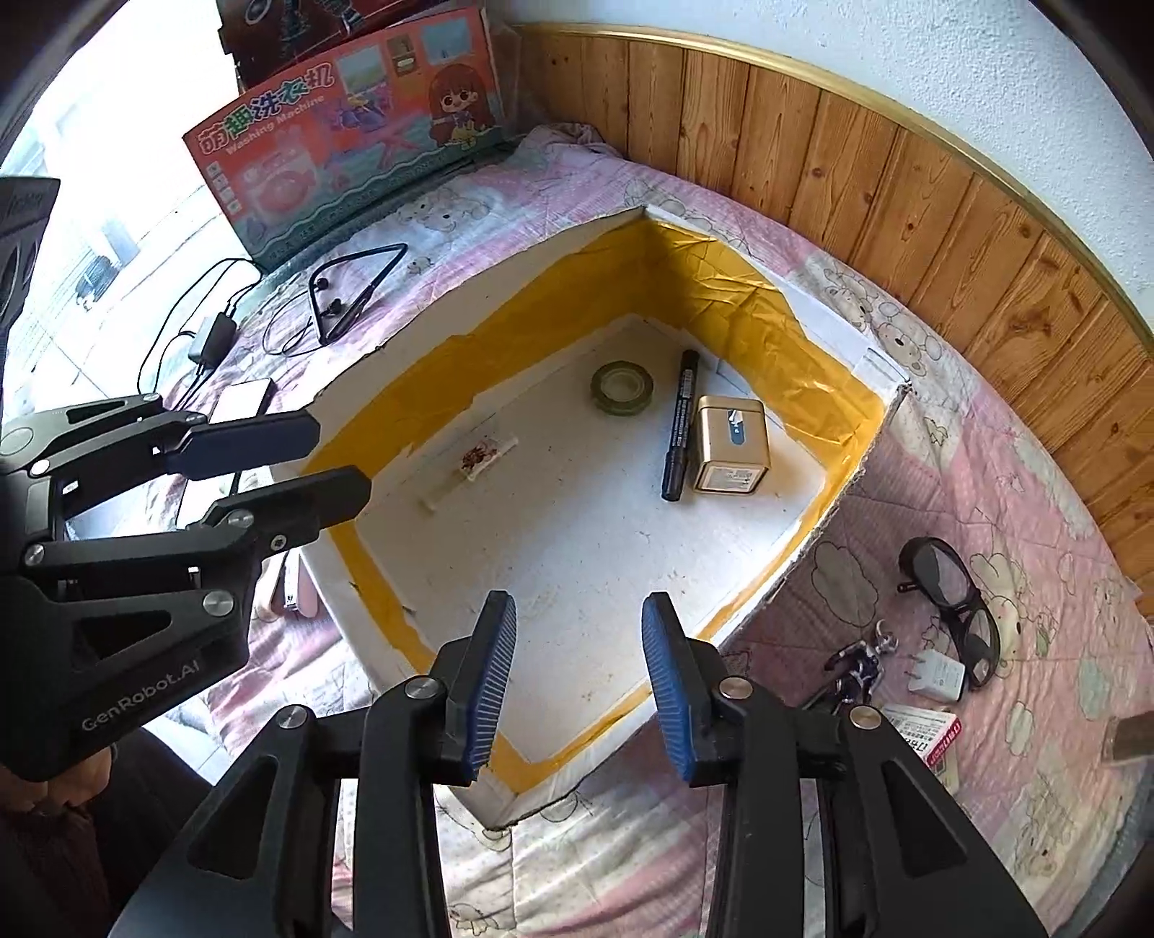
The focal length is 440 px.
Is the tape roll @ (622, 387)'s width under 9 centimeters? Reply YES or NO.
YES.
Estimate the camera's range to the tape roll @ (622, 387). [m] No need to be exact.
0.33
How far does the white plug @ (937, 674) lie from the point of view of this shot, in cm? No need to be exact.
21
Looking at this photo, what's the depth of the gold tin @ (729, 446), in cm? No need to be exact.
26
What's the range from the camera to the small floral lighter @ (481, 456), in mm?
310
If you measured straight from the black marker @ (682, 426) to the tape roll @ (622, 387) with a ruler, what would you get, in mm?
59
